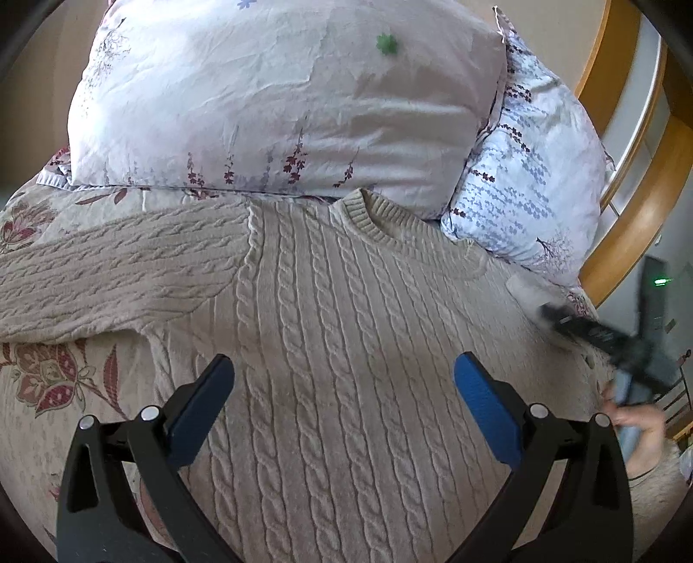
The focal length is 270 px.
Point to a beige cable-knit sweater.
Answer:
[328,329]

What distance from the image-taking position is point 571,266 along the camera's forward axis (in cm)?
37.2

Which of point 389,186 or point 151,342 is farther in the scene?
point 389,186

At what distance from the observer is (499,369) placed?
20.8cm

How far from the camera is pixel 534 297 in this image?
263 millimetres

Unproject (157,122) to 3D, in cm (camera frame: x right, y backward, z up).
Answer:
(-17.0, -16.2, 14.6)

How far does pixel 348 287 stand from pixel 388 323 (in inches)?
1.72

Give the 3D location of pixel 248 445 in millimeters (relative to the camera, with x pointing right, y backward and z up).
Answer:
(-50, -112, -84)

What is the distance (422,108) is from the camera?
229mm

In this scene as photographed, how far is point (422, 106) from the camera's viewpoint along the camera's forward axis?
0.747ft

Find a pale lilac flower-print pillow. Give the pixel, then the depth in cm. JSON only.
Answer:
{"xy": [277, 100], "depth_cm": 18.2}

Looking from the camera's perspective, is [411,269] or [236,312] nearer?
[236,312]

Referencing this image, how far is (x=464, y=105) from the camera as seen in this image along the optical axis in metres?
0.25

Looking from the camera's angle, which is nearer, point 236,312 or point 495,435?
point 495,435

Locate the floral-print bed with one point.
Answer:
(48, 372)

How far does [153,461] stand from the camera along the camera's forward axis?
0.04m

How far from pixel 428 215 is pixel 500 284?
13.7cm

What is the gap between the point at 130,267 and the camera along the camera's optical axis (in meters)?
0.15

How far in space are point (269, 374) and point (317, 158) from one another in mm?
199

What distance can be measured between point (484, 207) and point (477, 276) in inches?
3.93
